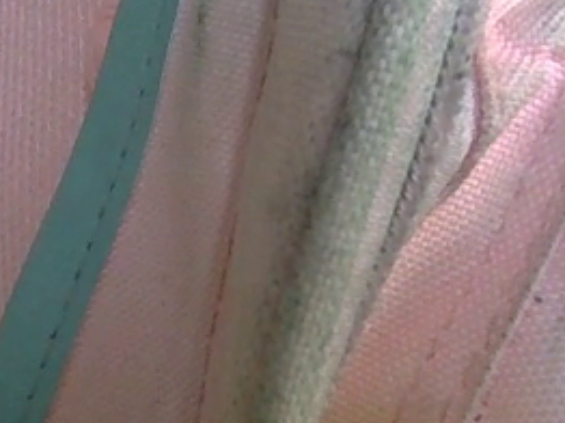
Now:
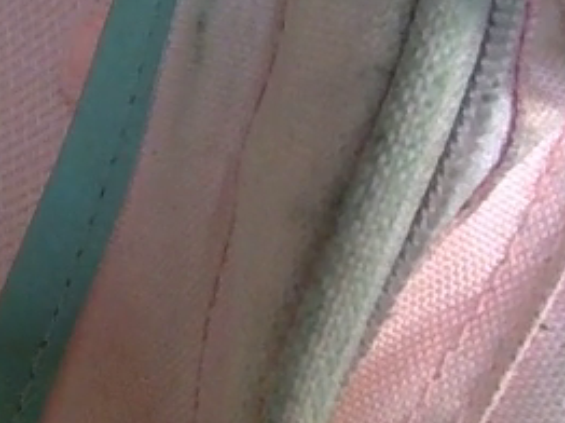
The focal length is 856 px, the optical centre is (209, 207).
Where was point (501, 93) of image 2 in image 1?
moved
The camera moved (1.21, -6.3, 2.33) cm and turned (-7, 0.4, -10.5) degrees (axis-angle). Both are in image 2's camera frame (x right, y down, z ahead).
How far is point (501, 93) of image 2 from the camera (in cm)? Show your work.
In image 1: it moved, so can't triangulate
Depth by eye ≈ 7.1 cm
